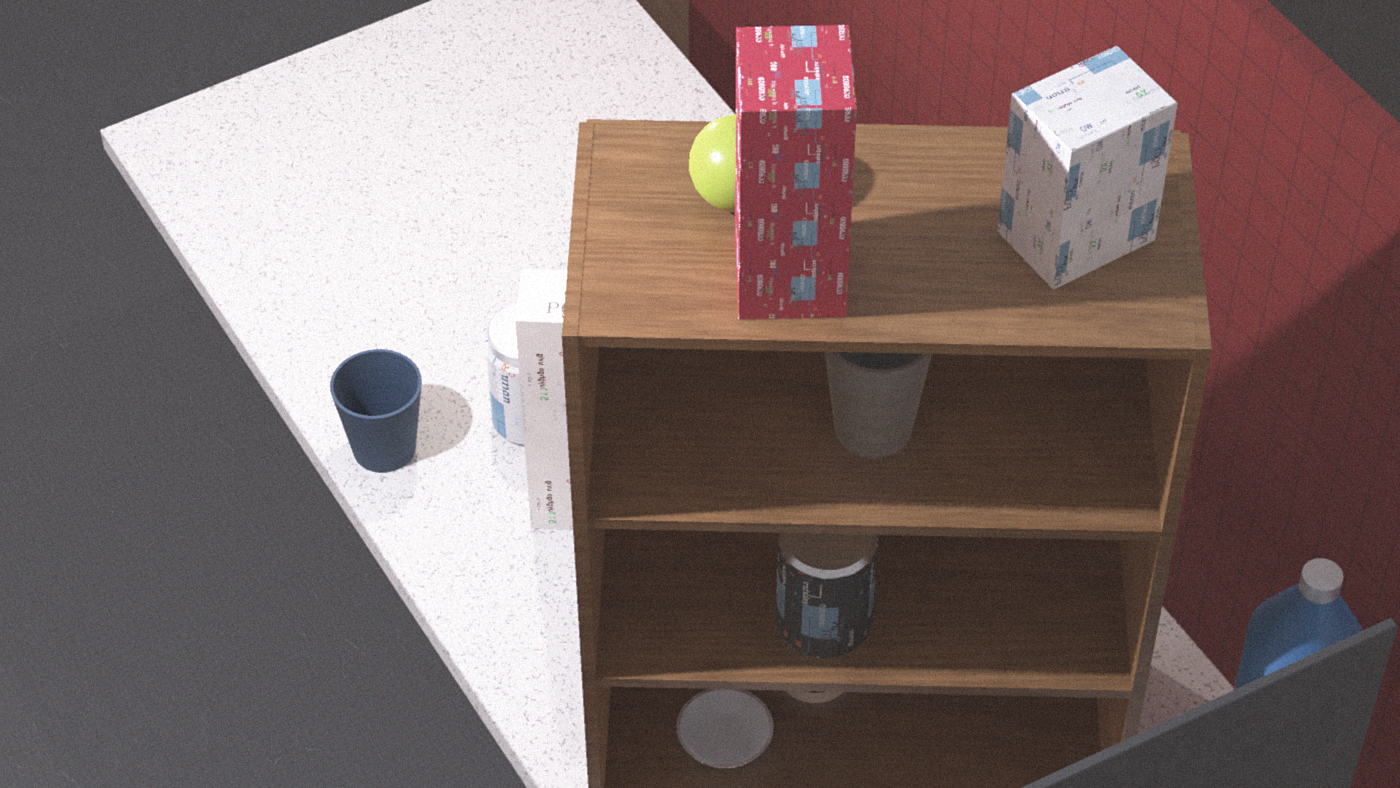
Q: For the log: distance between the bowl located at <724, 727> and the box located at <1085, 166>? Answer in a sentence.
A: I'd say 0.73 m.
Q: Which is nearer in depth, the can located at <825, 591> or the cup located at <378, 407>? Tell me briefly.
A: Closer: the can
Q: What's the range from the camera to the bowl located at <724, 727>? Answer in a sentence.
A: It's 2.45 m away.
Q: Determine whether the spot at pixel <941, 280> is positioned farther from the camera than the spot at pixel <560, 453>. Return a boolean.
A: false
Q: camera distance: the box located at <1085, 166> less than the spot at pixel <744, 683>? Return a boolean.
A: true
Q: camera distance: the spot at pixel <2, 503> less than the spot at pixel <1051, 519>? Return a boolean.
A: false
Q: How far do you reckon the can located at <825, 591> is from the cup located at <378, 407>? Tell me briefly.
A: roughly 0.62 m
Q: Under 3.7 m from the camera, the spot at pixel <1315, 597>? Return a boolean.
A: true
